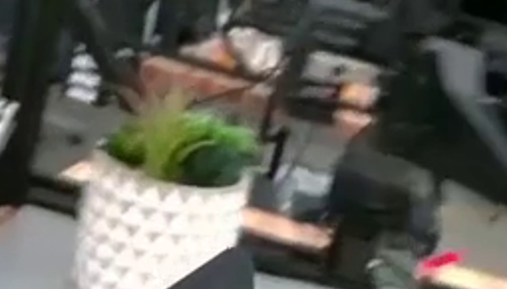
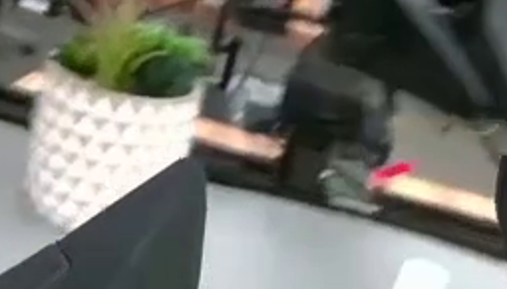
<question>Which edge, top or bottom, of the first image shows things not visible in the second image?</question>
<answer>Top</answer>
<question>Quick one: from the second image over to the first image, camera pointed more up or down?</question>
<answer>Up</answer>
